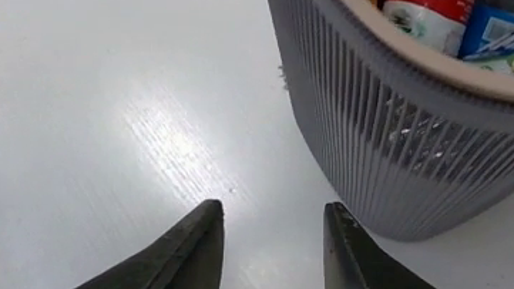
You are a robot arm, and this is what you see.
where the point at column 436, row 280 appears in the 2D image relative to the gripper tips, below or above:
below
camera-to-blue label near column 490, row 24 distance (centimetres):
40
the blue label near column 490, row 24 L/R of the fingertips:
right
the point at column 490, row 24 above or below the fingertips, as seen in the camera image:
above
